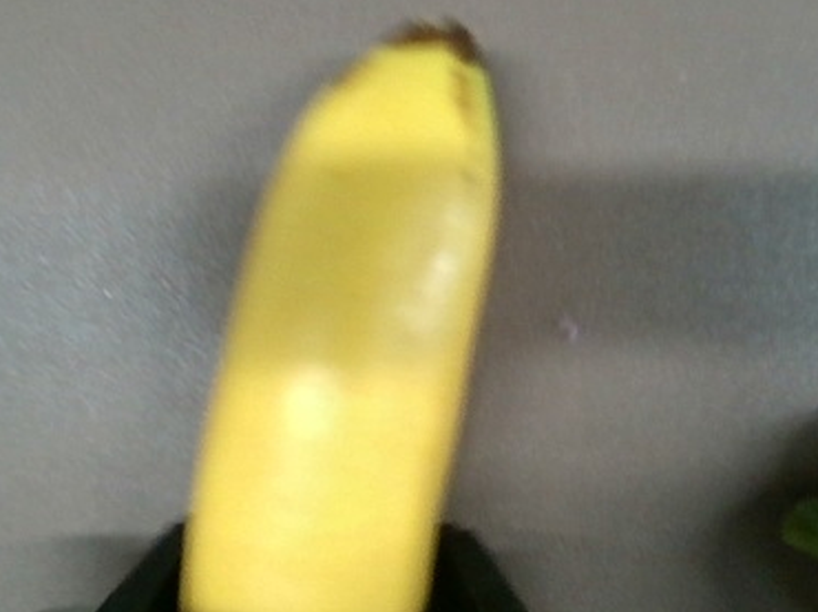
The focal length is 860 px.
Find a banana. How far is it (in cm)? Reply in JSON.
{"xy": [352, 330], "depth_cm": 11.8}
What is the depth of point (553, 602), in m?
0.15
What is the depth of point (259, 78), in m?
0.15
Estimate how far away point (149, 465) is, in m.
0.15
